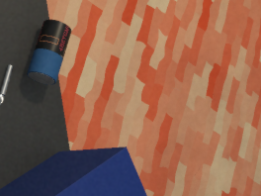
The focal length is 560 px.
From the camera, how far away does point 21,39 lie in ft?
1.594

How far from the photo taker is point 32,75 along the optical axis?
47.8 centimetres

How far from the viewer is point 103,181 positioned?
0.408 metres

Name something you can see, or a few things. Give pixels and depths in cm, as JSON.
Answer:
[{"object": "battery", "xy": [49, 52], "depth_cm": 47.4}]

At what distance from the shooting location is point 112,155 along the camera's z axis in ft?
1.374

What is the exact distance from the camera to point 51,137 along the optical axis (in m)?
0.495

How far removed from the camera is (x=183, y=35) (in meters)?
0.623

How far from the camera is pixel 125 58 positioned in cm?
56.4
